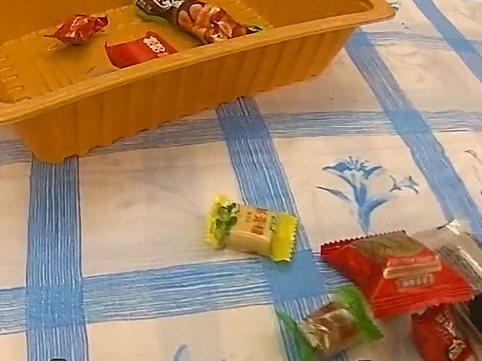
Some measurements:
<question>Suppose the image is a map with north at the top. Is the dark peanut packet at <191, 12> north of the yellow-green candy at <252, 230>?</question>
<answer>Yes</answer>
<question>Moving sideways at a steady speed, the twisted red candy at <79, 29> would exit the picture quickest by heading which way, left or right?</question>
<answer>Left</answer>
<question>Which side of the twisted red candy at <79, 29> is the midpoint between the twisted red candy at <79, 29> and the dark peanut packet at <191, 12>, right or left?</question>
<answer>Right</answer>
